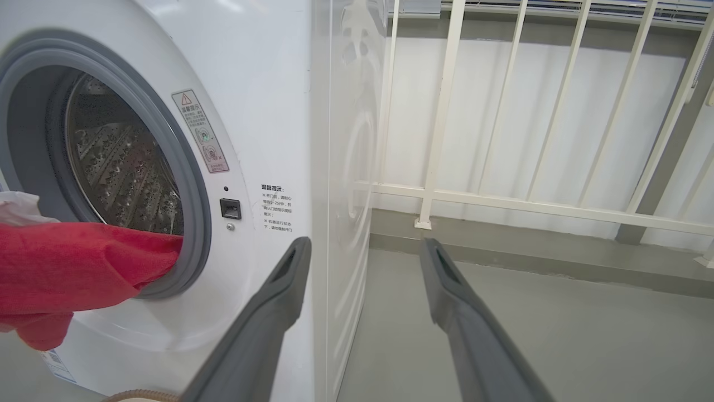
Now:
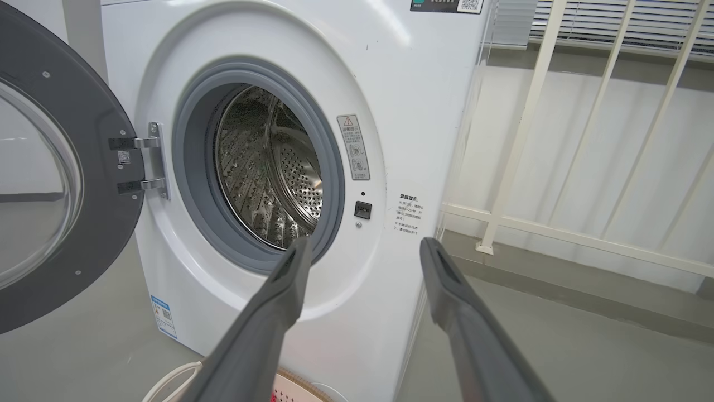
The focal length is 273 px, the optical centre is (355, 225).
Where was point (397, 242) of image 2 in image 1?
[271, 243]
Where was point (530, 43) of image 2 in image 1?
[442, 11]
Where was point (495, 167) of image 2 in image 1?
[424, 142]
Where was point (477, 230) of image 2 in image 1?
[415, 206]
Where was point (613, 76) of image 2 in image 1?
[523, 40]
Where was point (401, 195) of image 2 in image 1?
[263, 186]
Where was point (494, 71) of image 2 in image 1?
[410, 43]
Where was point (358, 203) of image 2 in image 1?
[223, 201]
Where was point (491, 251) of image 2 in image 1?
[429, 226]
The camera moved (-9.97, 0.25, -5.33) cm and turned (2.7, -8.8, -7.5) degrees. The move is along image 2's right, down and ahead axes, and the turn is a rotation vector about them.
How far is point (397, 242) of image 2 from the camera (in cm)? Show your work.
Same point in image 1: (271, 243)
Lens distortion: small
With the camera's turn undone = (271, 243) rotated by (-2.7, 8.8, 7.5) degrees = (312, 247)
Parallax in x = 312 - 397 = -85 px
Pixels from centre = 312 - 355 = -43 px
Depth = (focal length · move right - pixels from centre · move ahead) / parallax = (273 · (-9.97) - (-43) · (-5.33)) / (-85) = (-2721.81 - 229.19) / (-85) = -2951 / (-85) = 34.7 cm
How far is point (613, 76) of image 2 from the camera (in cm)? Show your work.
Same point in image 1: (523, 40)
Lens distortion: too large to triangulate
Estimated depth ≈ 99.0 cm
